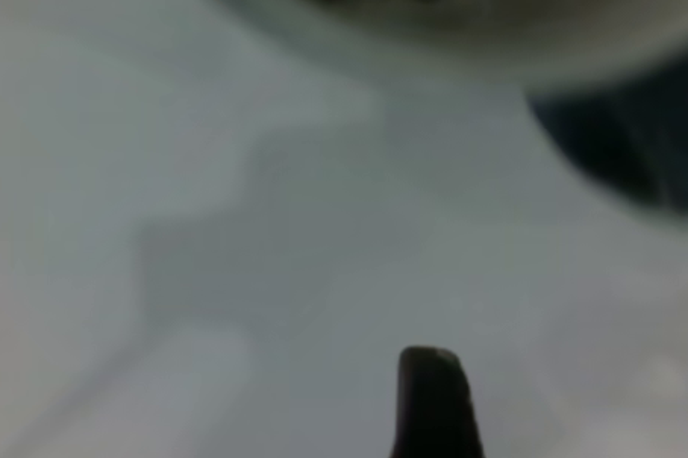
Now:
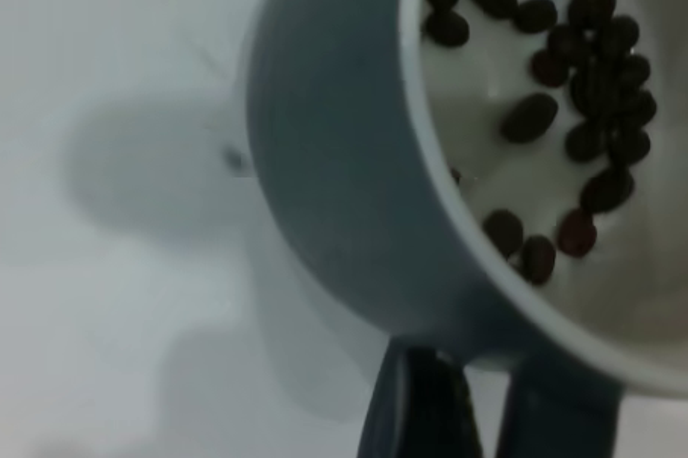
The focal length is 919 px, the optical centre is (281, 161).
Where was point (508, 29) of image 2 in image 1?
out of view
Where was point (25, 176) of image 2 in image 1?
out of view
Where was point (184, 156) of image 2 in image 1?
out of view
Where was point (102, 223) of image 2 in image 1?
out of view
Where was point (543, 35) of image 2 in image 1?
out of view
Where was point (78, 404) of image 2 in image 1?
out of view
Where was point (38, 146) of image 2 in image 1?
out of view
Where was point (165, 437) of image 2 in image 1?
out of view
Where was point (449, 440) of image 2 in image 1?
on the gripper
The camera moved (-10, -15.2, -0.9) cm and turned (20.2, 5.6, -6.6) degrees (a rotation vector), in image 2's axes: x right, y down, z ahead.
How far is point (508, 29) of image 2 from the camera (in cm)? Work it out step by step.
In image 1: out of view, so can't triangulate
Estimated depth ~ 20.1 cm
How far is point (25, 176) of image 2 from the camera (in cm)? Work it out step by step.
In image 1: out of view, so can't triangulate
Estimated depth ~ 18.8 cm
